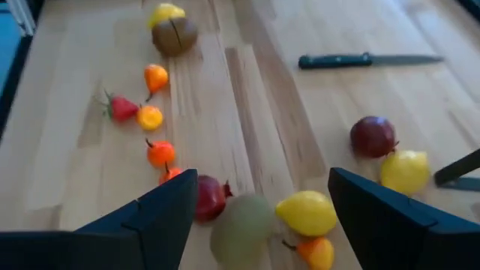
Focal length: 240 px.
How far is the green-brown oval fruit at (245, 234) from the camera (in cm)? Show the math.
Real size ≈ 4.7 cm
Edges: (217, 219), (263, 243)
Size in the image = √((263 - 217)² + (243 - 219)²) = 52 px
Distance = focal length · real size / size in the image = 240 · 4.7 / 52 = 21.7 cm
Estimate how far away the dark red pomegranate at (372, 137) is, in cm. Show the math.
Real size ≈ 4.8 cm
Edges: (368, 116), (377, 158)
Size in the image = √((377 - 368)² + (158 - 116)²) = 43 px
Distance = focal length · real size / size in the image = 240 · 4.8 / 43 = 26.8 cm
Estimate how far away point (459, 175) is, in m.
0.24
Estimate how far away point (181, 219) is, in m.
0.08
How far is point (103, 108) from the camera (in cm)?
33.9
